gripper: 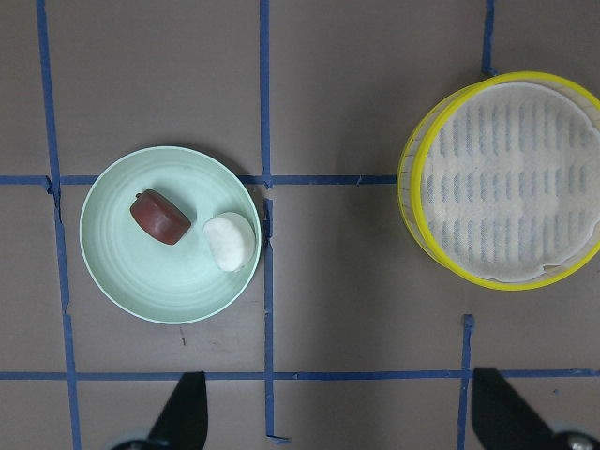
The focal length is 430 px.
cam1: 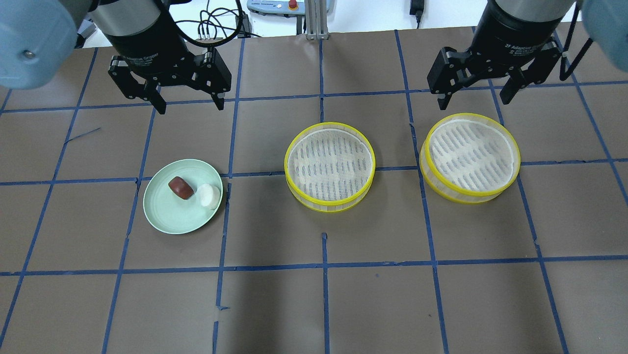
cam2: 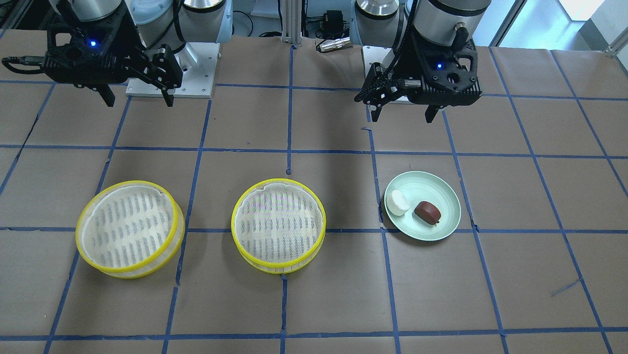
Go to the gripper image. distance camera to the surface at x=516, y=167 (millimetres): 472
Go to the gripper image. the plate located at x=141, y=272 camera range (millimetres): 503
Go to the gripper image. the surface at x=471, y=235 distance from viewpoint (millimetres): 480
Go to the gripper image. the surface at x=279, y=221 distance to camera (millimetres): 506
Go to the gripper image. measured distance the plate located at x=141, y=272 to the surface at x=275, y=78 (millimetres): 269
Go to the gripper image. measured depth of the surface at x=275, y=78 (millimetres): 482
